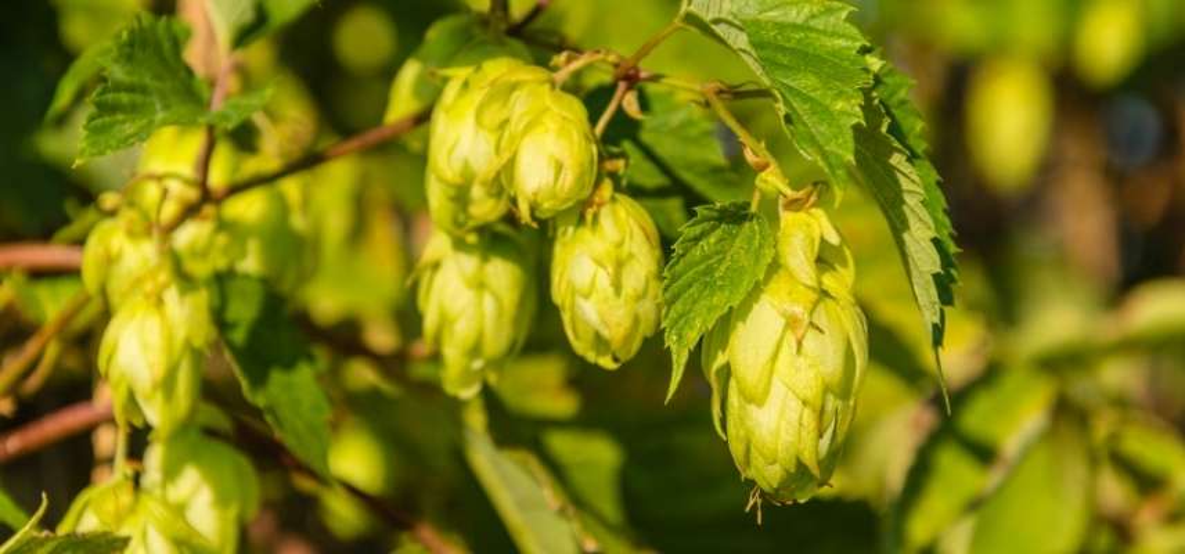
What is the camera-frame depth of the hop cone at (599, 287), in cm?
62.5
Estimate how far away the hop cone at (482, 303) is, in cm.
66.2
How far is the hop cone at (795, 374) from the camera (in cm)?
60.9
